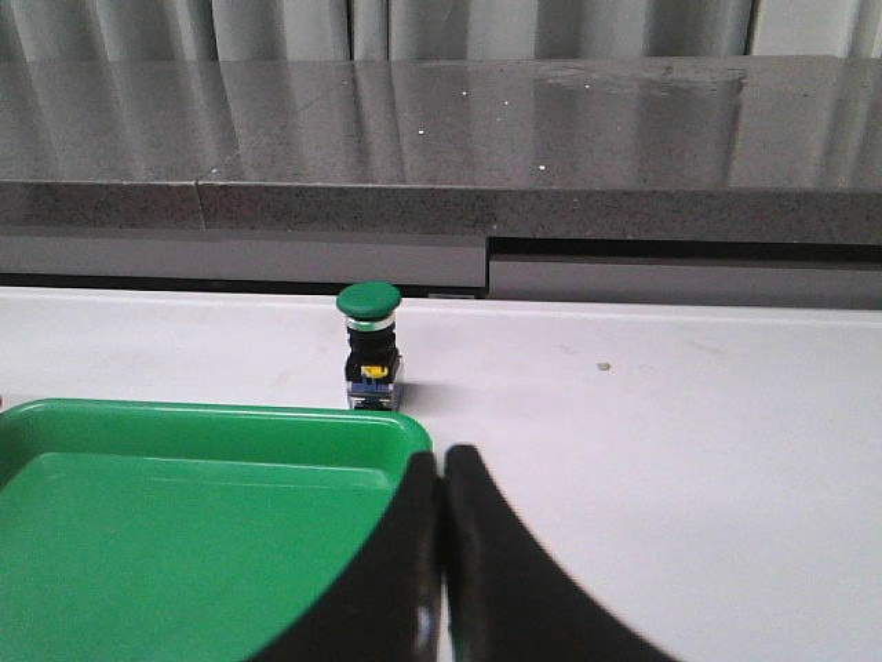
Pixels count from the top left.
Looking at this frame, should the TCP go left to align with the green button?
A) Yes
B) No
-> A) Yes
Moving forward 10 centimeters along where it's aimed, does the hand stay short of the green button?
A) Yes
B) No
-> A) Yes
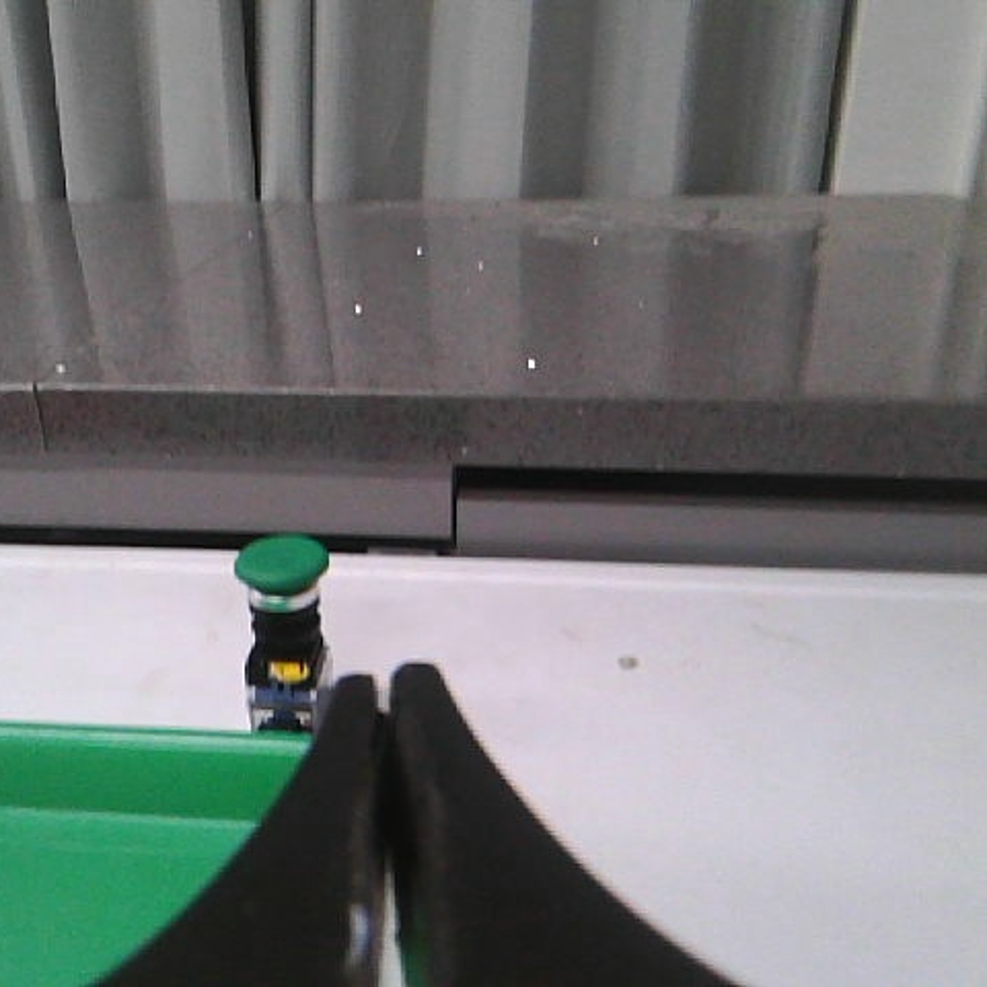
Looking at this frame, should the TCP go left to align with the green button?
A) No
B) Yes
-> B) Yes
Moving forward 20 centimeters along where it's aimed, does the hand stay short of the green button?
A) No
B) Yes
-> B) Yes
